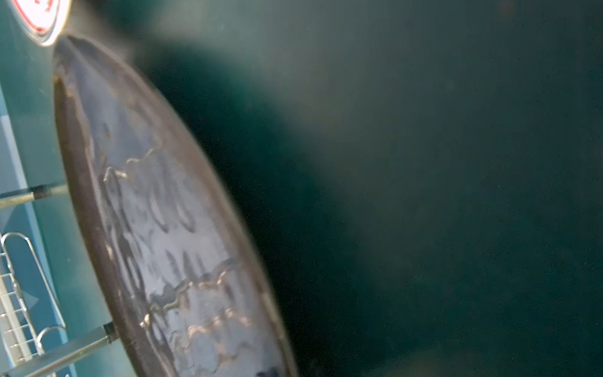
Depth estimate for the spot at (x=258, y=360), please.
=> 0.094 m.
the depth at the dark navy plate seen at (x=171, y=248)?
=> 0.120 m.
Camera-to-spot at (x=129, y=338) range?
=> 0.187 m.
